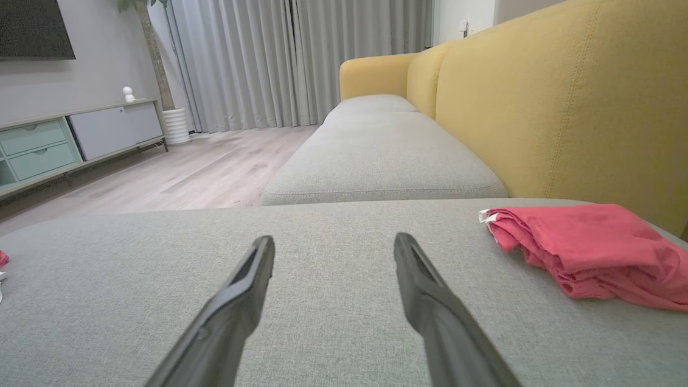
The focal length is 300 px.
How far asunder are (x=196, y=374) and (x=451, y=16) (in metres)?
2.956

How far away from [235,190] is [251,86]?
7.846 feet

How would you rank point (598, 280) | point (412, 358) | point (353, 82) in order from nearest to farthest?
point (412, 358)
point (598, 280)
point (353, 82)

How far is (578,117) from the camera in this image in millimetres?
528

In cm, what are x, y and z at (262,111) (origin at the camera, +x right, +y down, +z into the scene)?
(-101.2, -100.8, 376.3)

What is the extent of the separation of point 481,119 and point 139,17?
10.950ft

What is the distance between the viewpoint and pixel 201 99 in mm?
3749

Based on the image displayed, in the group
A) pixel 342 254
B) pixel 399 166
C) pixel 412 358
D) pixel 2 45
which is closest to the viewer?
pixel 412 358

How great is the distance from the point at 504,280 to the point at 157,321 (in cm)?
31.4

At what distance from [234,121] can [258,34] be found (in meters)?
1.027

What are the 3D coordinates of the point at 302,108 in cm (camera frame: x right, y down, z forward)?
(-50.5, -102.8, 371.0)

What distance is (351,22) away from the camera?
3383 mm

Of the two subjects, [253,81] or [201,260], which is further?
[253,81]

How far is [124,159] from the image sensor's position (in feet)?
8.962

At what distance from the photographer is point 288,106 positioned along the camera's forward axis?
3724 millimetres

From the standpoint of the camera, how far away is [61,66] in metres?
2.204

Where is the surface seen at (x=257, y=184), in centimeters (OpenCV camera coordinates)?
(-51.8, -5.1, 176.9)

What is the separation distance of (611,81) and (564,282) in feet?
1.405

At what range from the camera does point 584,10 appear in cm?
51.8

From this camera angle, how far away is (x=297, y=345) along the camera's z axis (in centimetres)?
21.6

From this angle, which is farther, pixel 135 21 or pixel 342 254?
pixel 135 21

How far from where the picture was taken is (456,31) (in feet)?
7.703

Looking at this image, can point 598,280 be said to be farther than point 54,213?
No
